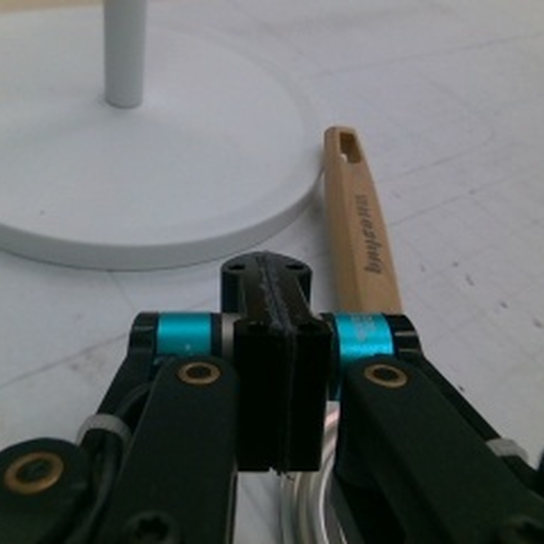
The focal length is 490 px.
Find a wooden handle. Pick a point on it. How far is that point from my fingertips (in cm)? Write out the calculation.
Where the fingertips would meet: pixel (255, 304), depth: about 11.4 cm
Wooden handle: pixel (368, 291), depth: about 17.2 cm
Ahead = object depth - fingertip depth = 17.2 - 11.4 = 5.8 cm
Right of the fingertips: about 4.5 cm
Down from the fingertips: about -0.1 cm
Distance = sqrt(ahead^2 + right^2 + down^2) = sqrt(5.8^2 + 4.5^2 + (-0.1)^2) = 7.3 cm
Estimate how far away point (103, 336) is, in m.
0.168
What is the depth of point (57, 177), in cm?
20.1
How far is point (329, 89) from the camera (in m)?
0.309
